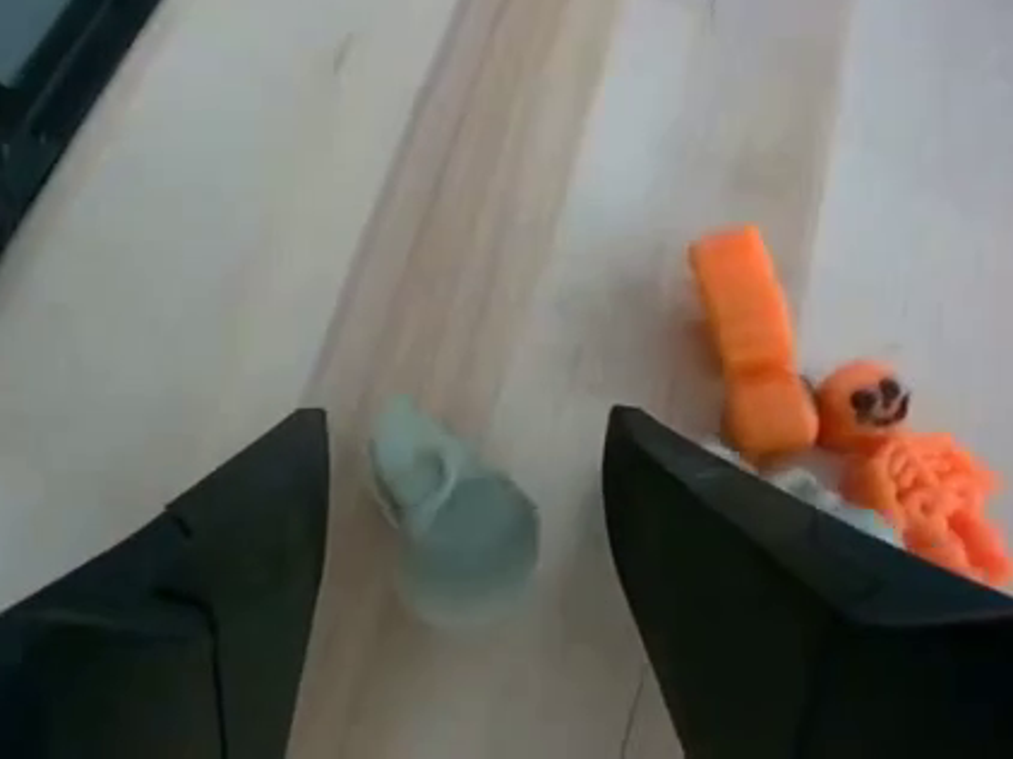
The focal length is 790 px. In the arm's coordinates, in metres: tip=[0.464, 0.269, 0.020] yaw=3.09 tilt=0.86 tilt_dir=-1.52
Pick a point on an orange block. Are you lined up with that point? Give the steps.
Orange block: at (750, 339)
Going straight down, the gripper lands at: (486, 479)
Error right in the picture ≈ 0.040 m
Error up in the picture ≈ 0.017 m
Picture right, in the arm's axes = (cos(yaw), sin(yaw)) = (cos(3.09), sin(3.09)) = (-0.999, 0.052)
Picture up, in the arm's axes = (-sin(yaw), cos(yaw)) = (-0.052, -0.999)
Move = error right × picture right + error up × picture up = 0.040 × (-0.999, 0.052) + 0.017 × (-0.052, -0.999) = (-0.041, -0.015) m
Target = tip + move = (0.464, 0.269) + (-0.041, -0.015) = (0.423, 0.254) m
Length of the move = √((-0.041)² + (-0.015)²) = 0.044 m
Lined up (within 0.02 m)? 0.044 ≥ 0.02, so no
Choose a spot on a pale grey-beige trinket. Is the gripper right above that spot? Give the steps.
Pale grey-beige trinket: at (457, 524)
Going straight down, the gripper lands at: (486, 479)
Error right in the picture ≈ -0.005 m
Error up in the picture ≈ -0.007 m
Picture right, in the arm's axes = (cos(yaw), sin(yaw)) = (cos(3.09), sin(3.09)) = (-0.999, 0.052)
Picture up, in the arm's axes = (-sin(yaw), cos(yaw)) = (-0.052, -0.999)
Move = error right × picture right + error up × picture up = -0.005 × (-0.999, 0.052) + (-0.007) × (-0.052, -0.999) = (0.005, 0.007) m
Target = tip + move = (0.464, 0.269) + (0.005, 0.007) = (0.469, 0.276) m
Length of the move = √(0.005² + 0.007²) = 0.009 m
Lined up (within 0.02 m)? 0.009 < 0.02, so yes
